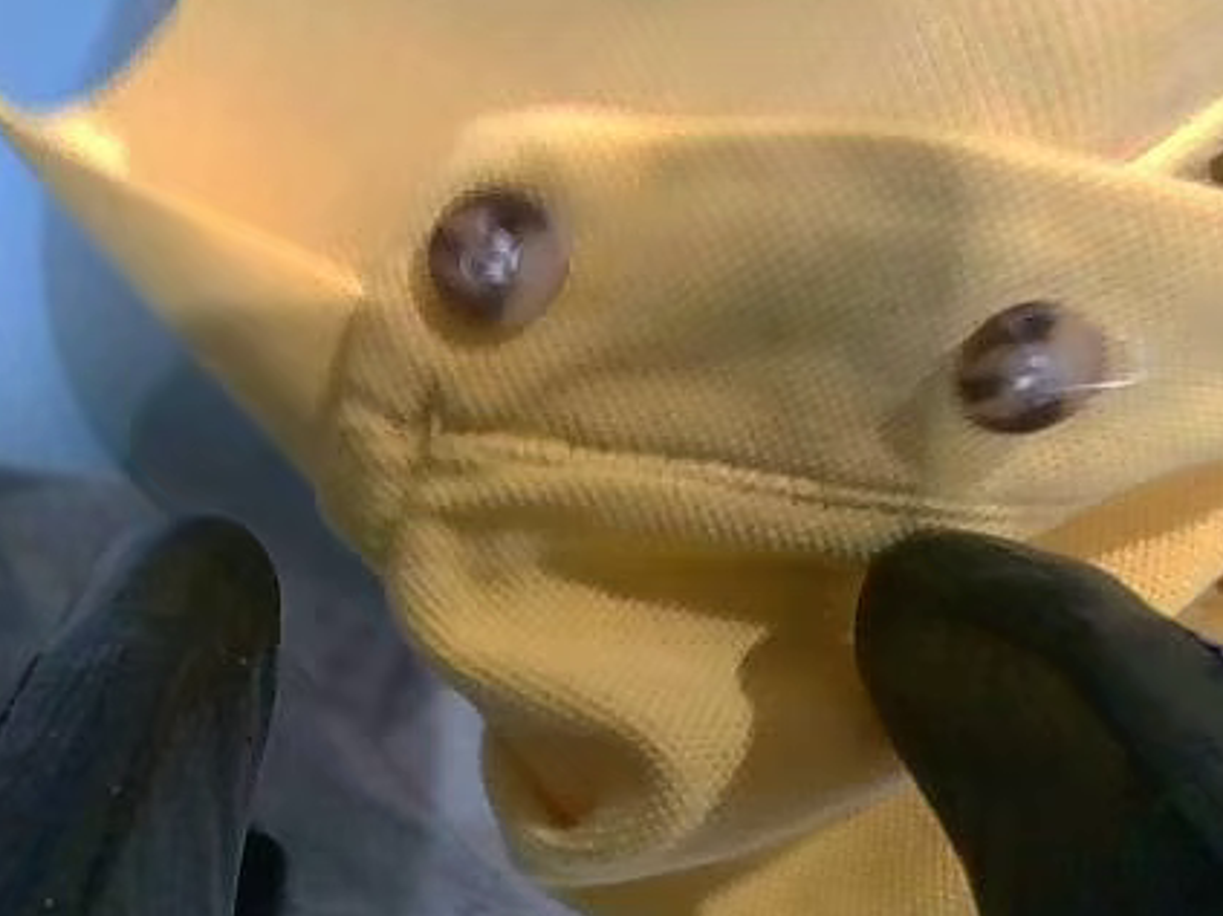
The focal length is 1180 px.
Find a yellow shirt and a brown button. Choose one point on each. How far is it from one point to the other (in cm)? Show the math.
Yellow shirt: at (837, 88), depth ≈ 9.1 cm
Brown button: at (1030, 368), depth ≈ 8.9 cm
Difference in the image plane ≈ 2.6 cm
Depth difference = 9.1 − 8.9 = 0.2 cm
Straight-line distance = √(difference in the image plane² + depth difference²) = √(2.6² + 0.2²) = 2.6 cm
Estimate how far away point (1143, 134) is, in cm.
9.2
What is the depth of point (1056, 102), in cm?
9.0
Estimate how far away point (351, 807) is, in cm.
76.2
